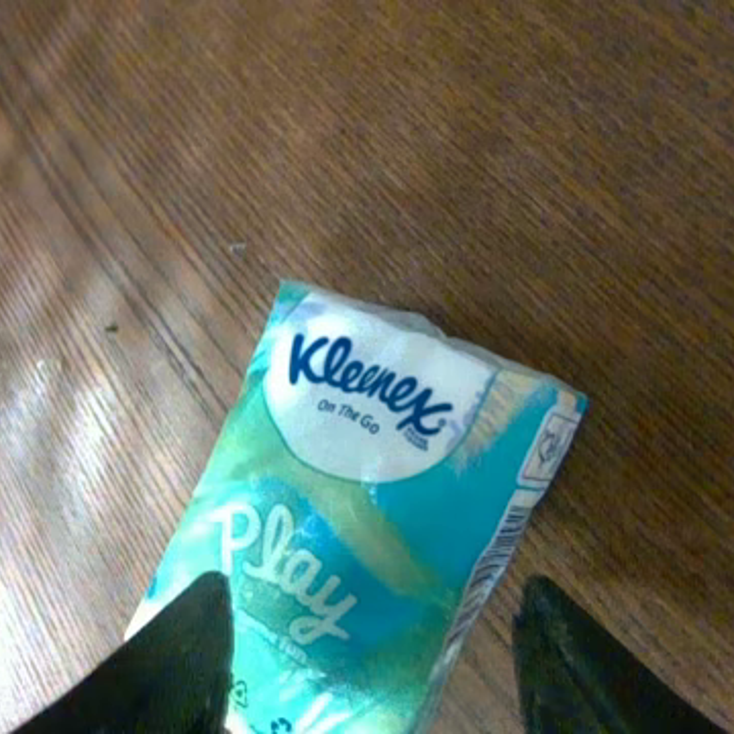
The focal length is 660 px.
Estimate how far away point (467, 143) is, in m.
0.13
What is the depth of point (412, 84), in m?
0.14
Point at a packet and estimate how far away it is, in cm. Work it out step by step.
Pixel: (392, 445)
Edges: (206, 470), (487, 596)
Span in the image = √((487 - 206)² + (596 - 470)²) = 308 px
Actual span ≈ 5.2 cm
Depth = focal length · actual span / span in the image = 660 · 5.2 / 308 = 11.1 cm
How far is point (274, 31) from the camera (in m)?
0.16
